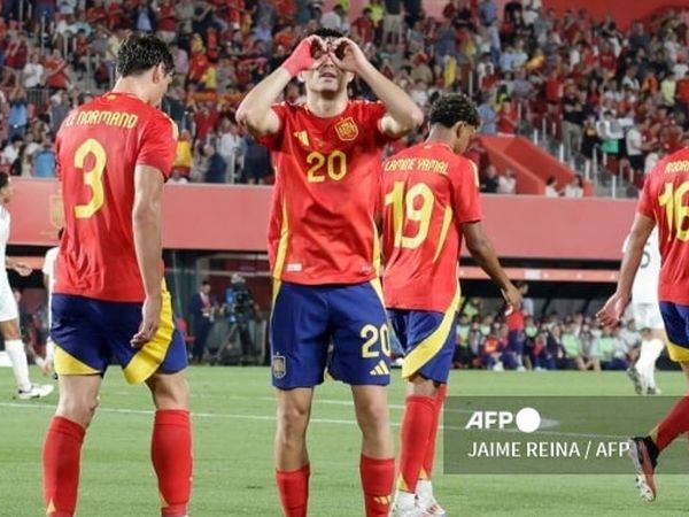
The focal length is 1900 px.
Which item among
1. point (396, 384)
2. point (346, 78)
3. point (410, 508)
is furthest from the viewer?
point (396, 384)

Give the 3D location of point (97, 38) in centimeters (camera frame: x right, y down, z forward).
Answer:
(-495, -440, 3809)

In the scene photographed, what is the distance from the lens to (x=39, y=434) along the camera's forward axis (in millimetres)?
16093

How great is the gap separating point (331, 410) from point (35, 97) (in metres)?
17.8

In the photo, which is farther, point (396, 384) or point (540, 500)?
point (396, 384)

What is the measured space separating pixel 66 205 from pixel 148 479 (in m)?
3.98

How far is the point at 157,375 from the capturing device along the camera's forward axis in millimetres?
8989

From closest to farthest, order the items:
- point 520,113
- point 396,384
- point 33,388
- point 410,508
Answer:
point 410,508 < point 33,388 < point 396,384 < point 520,113

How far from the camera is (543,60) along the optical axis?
44.6 meters

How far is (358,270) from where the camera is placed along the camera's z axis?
345 inches

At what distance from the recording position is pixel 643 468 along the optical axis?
454 inches

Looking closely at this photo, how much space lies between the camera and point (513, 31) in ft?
148

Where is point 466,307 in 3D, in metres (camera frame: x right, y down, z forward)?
(2.45, 0.98, 37.92)

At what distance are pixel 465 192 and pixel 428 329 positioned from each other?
2.77ft

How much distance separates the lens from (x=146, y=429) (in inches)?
665

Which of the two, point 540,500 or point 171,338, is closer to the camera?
point 171,338

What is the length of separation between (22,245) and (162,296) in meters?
26.6

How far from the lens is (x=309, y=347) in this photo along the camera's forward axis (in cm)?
876

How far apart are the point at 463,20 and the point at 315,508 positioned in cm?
3421

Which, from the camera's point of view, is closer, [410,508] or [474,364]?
[410,508]

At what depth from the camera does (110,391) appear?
22507mm

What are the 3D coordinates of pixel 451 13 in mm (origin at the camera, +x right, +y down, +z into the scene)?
(2524, -5766, 44572)

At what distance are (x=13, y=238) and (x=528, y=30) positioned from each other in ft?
51.6
